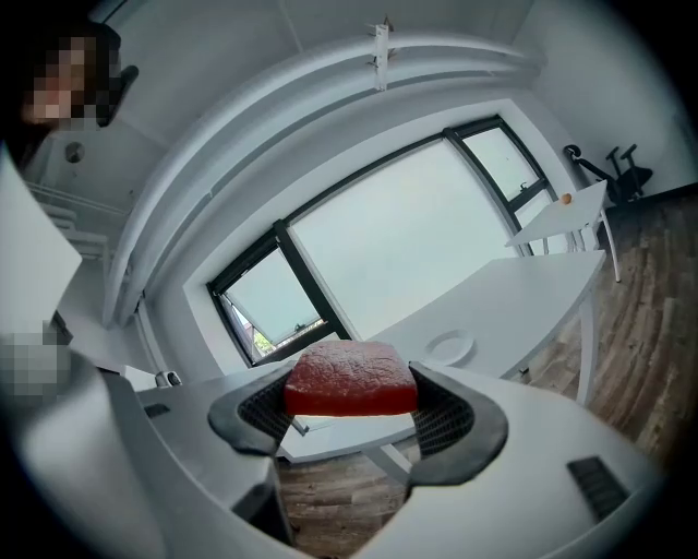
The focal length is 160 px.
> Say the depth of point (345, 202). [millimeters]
Around 1182 mm.
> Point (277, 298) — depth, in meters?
Around 1.359 m.
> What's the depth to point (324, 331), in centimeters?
Around 112.5 cm.
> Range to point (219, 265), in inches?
Around 44.9 in.
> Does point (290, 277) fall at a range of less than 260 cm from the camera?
Yes.
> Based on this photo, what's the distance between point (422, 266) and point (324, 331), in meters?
Around 0.838 m.
